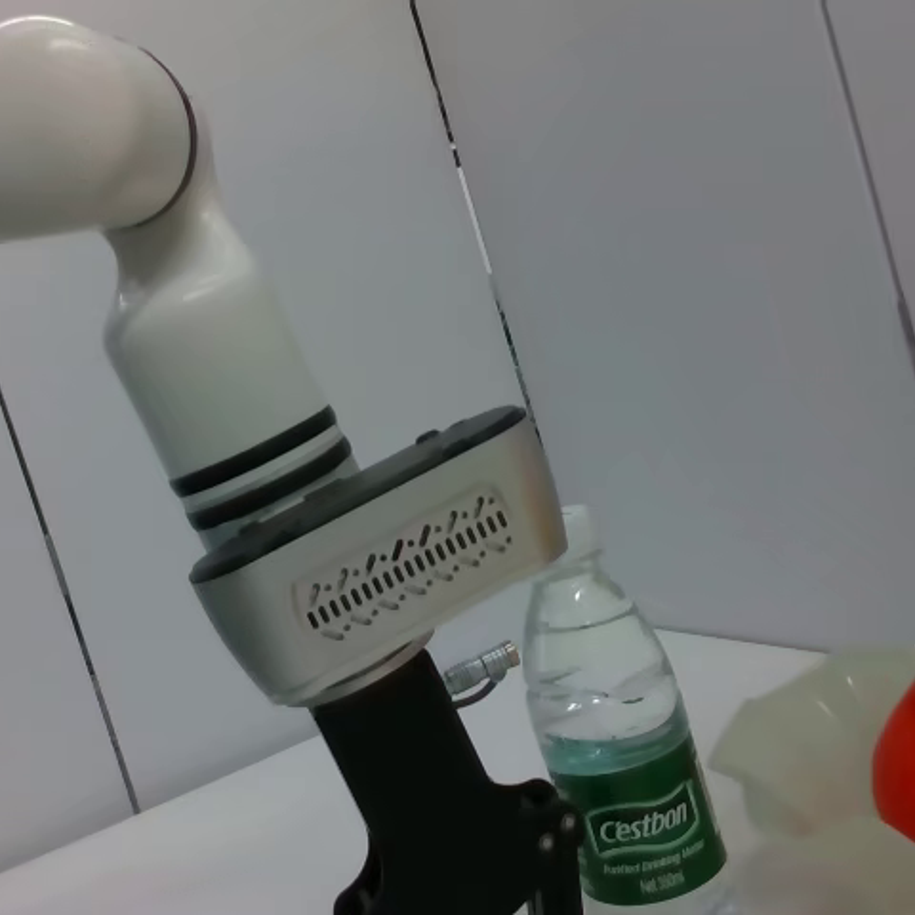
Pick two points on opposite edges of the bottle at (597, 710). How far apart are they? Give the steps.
Physical span: about 5.8 cm
Edge pixels: (535, 729), (677, 686)
Apparent span = sqrt((677 - 535)^2 + (729 - 686)^2) = 148 px
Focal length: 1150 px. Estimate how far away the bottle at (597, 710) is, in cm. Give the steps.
Distance from the camera = focal length * physical span / apparent span = 1150 * 5.8 / 148 = 45.1 cm
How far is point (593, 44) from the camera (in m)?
0.772
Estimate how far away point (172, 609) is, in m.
0.871
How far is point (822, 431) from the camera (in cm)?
69.9
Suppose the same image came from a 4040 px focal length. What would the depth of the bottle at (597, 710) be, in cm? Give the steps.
Distance from the camera = focal length * physical span / apparent span = 4040 * 5.8 / 148 = 158.3 cm
